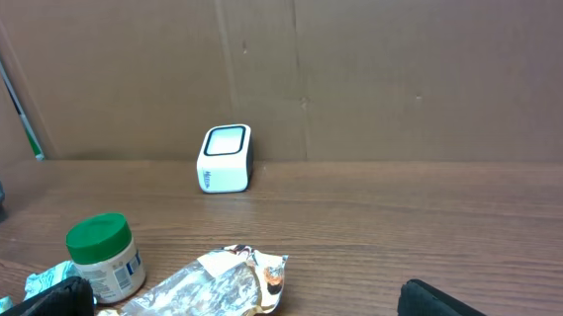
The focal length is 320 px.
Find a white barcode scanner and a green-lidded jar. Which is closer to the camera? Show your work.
White barcode scanner: pixel (225, 158), depth ≈ 55.1 cm
Green-lidded jar: pixel (99, 241), depth ≈ 32.9 cm
Comparison: 32.9 < 55.1
Closer to the camera: green-lidded jar
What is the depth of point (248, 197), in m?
0.543
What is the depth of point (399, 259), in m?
0.356
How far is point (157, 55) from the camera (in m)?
0.676
